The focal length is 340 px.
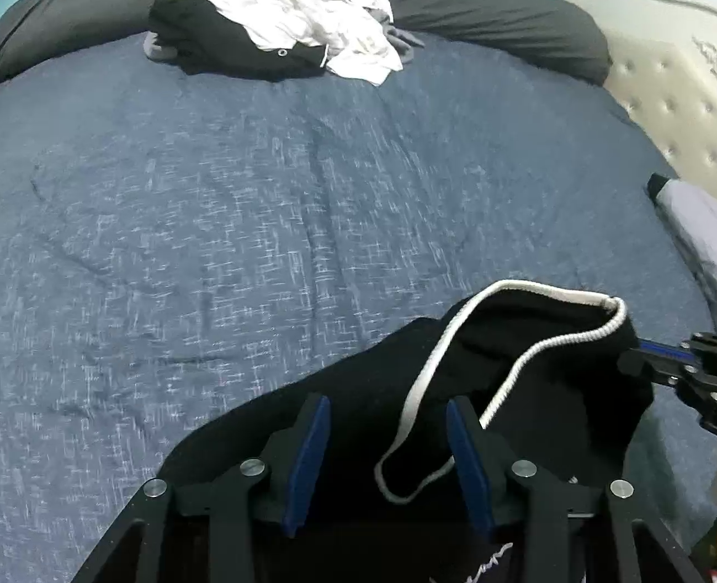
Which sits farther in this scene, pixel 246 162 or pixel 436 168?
pixel 436 168

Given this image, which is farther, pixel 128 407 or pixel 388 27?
pixel 388 27

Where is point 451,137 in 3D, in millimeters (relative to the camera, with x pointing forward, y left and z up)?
(419, -123, 213)

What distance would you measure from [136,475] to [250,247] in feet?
0.654

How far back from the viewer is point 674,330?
335 millimetres

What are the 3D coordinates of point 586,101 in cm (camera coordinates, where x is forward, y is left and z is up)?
(64.3, -58.3, 51.6)

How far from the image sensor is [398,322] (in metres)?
0.271

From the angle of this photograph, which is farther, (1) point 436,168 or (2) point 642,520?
(1) point 436,168

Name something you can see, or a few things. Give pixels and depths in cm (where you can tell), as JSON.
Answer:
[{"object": "tufted cream headboard", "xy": [688, 101]}, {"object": "blue comforter", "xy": [276, 211], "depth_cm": 29.4}, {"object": "white-trimmed neckline", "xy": [551, 289]}]

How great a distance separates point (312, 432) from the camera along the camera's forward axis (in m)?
0.099

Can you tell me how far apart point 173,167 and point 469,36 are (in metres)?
0.748

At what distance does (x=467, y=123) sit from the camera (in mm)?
449

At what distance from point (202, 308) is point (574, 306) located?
250 mm

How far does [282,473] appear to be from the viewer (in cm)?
7.7

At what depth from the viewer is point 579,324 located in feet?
0.532

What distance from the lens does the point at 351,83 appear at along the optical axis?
0.444m

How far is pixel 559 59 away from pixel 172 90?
3.089 feet

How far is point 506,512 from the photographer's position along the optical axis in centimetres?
6.0
